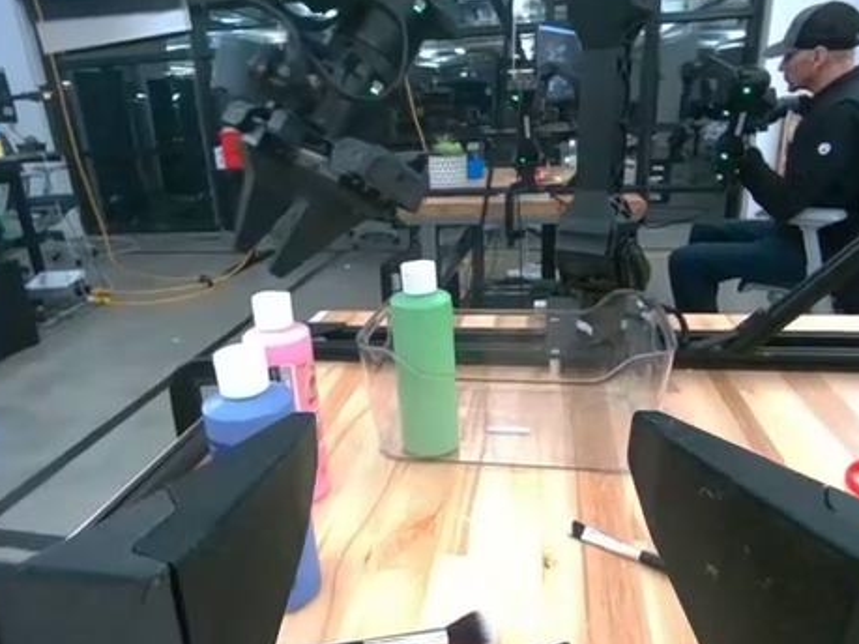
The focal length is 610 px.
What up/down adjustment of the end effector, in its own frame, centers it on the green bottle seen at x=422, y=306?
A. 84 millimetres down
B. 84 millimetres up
A
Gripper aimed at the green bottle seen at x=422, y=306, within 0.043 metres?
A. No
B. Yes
A
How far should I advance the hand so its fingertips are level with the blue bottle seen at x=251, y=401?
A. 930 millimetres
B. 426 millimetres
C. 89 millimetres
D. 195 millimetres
D
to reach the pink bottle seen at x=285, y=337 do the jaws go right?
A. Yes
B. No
B
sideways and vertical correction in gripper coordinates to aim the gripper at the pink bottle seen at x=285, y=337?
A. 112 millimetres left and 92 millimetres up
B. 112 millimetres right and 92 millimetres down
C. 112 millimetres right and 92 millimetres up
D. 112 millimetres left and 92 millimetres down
D
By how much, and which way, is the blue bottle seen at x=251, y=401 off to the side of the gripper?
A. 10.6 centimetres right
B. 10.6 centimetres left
B
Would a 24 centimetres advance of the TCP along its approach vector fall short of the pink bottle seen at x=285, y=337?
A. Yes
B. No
A
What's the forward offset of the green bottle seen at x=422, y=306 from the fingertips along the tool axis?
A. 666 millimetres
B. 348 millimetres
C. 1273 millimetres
B
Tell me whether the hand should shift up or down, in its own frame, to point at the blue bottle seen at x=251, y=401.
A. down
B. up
A
